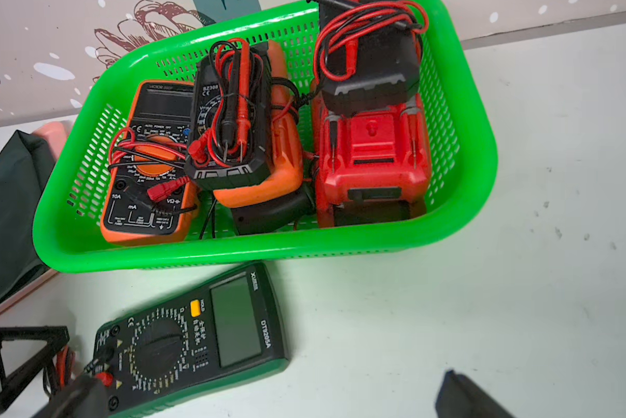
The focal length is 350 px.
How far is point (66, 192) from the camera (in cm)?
33.5
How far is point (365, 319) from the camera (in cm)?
28.6
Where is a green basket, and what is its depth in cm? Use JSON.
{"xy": [70, 244], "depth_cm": 30.9}
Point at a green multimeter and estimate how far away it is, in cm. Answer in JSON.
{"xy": [202, 344], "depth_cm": 28.7}
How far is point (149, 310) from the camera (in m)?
0.316
